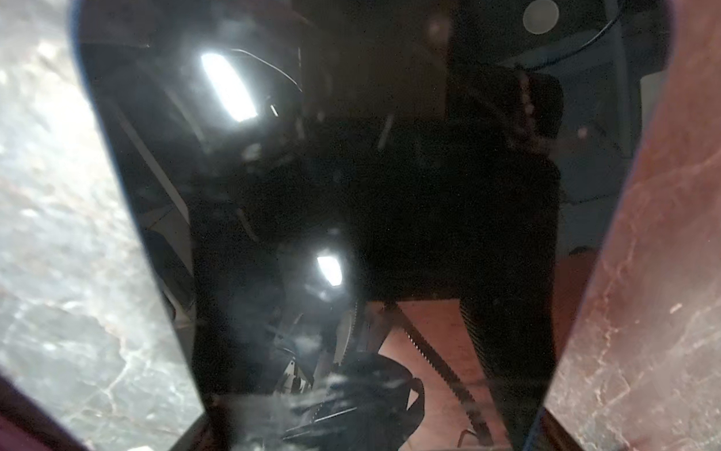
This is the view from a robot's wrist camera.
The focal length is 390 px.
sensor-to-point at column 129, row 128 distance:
2.2 inches.
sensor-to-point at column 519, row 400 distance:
3.4 inches.
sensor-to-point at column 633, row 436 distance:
5.8 inches.
